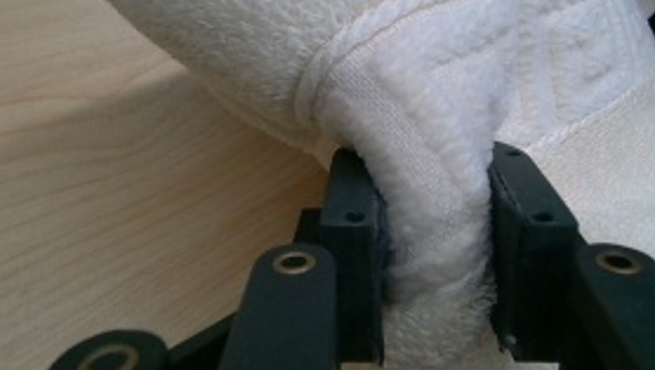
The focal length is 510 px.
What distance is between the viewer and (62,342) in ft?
0.53

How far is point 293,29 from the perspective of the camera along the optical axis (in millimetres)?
89

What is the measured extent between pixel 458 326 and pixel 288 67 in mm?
54

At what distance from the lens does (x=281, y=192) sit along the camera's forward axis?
0.686ft

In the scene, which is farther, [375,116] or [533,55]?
[533,55]

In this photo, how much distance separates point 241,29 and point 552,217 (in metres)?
0.06

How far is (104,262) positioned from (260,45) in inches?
4.54

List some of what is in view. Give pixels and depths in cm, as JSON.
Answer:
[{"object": "tabletop", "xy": [17, 107], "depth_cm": 20.0}, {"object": "towel", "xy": [429, 83], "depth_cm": 8.8}]

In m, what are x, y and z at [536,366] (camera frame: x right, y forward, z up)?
(0.038, 0.091, -0.033)

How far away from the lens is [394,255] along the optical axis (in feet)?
0.29

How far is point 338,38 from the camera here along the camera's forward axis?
0.289 feet

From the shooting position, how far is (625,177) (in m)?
0.13

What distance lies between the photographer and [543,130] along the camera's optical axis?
122mm

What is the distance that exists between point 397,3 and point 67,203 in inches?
5.65

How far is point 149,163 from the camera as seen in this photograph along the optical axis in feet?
0.66

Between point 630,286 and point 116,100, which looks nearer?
point 630,286

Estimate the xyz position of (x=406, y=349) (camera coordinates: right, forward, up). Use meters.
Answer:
(0.014, 0.089, -0.028)

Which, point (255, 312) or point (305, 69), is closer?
point (255, 312)
